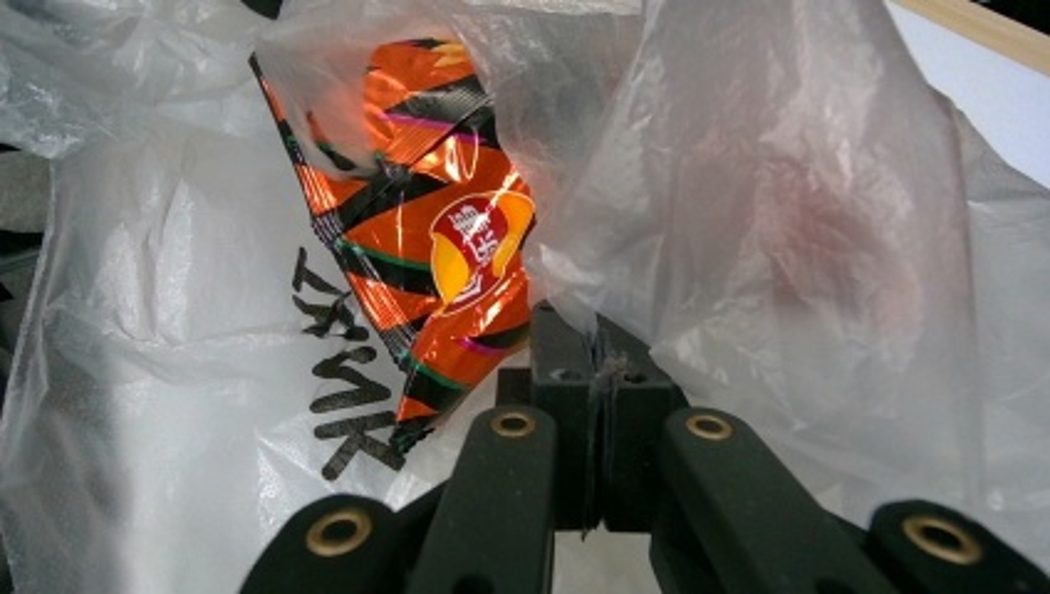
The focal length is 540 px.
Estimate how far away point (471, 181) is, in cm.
16.1
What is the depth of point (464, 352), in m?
0.16
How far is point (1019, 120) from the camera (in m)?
0.28
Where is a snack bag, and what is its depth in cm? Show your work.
Pixel: (422, 216)
Endpoints: (336, 254), (526, 184)
Size in the image = sqrt((526 - 336)^2 + (254 - 184)^2) = 202 px
True size ≈ 6.1 cm
Distance = focal length * true size / size in the image = 540 * 6.1 / 202 = 16.3 cm
